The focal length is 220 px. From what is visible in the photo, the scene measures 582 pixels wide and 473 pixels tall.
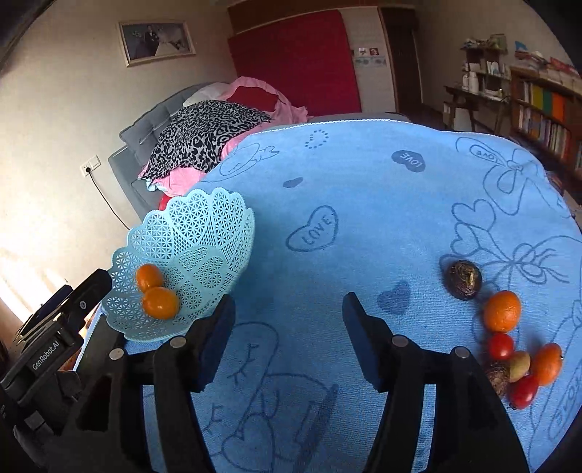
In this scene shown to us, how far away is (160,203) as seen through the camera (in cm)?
145.3

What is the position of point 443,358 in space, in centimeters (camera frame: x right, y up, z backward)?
(5.8, -4.5, -6.0)

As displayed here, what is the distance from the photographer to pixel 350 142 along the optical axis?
1.374 ft

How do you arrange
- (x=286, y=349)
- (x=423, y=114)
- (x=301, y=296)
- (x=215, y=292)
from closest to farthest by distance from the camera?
(x=286, y=349) < (x=301, y=296) < (x=215, y=292) < (x=423, y=114)

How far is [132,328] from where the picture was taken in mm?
178

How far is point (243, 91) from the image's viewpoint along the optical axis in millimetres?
1769

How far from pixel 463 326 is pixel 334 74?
137.38 inches

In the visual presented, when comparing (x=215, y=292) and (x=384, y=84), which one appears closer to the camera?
(x=215, y=292)

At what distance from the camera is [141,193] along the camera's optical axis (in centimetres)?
140.2

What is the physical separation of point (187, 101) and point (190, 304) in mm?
2124

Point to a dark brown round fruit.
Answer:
(464,279)

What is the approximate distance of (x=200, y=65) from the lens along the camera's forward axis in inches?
80.65

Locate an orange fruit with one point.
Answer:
(502,311)

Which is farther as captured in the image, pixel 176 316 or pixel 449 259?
pixel 176 316

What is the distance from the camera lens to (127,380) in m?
0.050

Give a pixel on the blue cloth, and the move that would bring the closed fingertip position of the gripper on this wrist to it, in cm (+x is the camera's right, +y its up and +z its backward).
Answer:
(364, 189), offset (10.8, 10.9, -17.6)

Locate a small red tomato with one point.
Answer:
[501,346]

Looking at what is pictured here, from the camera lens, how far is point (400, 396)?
0.047 meters

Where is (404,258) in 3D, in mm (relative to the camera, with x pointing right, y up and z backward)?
(119, -20, -209)

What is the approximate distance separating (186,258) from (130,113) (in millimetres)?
1972

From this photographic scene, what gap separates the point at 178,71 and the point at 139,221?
172.2cm
